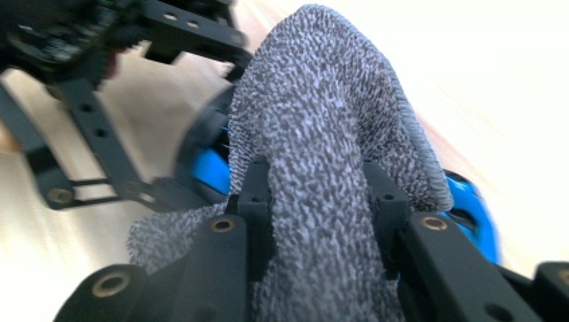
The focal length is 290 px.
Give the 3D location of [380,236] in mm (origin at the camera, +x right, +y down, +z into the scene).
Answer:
(25, 19, 74)

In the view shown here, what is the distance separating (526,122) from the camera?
0.169 metres

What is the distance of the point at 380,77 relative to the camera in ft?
0.317

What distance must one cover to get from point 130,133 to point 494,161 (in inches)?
8.34

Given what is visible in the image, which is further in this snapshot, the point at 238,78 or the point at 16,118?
the point at 238,78

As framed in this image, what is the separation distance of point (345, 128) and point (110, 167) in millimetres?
86

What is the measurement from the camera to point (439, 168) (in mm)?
96

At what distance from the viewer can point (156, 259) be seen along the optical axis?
77 millimetres

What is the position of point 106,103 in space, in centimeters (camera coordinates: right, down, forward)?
(-11.5, -3.8, 18.9)

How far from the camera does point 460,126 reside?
0.170 meters

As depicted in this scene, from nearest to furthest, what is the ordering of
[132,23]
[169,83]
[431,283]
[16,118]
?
[431,283]
[16,118]
[132,23]
[169,83]

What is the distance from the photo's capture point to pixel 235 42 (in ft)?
0.468

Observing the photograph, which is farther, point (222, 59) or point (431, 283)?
point (222, 59)

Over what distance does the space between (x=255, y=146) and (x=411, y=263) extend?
0.187 ft

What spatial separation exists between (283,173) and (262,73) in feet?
0.132

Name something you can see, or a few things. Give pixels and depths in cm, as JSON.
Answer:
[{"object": "car", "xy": [470, 207], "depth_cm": 12.1}, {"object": "grey fuzzy cloth", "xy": [329, 154], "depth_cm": 7.6}]

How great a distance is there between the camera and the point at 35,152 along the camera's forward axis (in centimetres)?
9.3

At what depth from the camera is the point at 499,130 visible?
0.168 m
